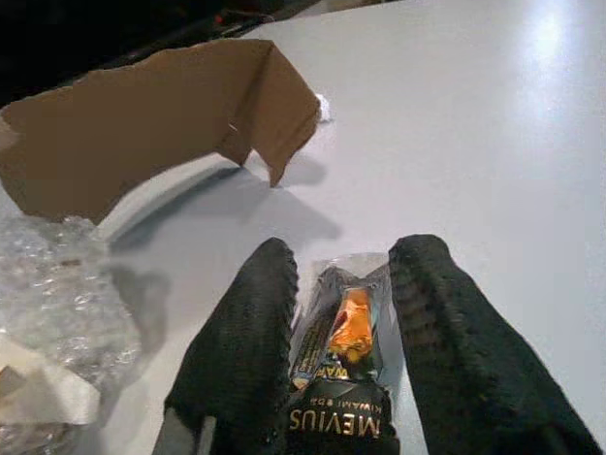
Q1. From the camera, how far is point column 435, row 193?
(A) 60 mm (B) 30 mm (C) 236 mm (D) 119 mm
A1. C

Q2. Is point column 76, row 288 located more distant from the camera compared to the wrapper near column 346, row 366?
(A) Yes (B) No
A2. A

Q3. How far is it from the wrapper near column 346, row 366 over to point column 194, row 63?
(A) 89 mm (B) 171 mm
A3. B

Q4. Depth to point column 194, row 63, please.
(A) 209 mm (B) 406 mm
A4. A

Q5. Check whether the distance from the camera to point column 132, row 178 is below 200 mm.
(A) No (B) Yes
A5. A

